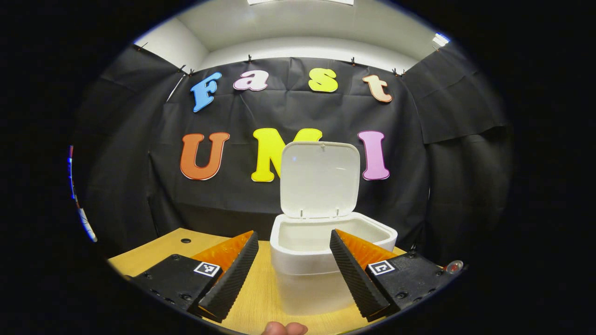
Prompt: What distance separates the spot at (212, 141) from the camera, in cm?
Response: The camera is 66.2 centimetres from the spot at (212, 141).

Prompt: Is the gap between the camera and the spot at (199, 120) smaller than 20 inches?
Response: No.

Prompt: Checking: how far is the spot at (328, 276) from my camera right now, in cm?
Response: Depth: 14.9 centimetres.

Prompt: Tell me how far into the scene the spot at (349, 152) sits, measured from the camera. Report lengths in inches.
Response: That's 12.2 inches.

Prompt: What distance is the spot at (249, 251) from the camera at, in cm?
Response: About 10.9 centimetres from the camera.

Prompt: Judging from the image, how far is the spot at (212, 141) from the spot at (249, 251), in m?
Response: About 0.721 metres, straight-line.

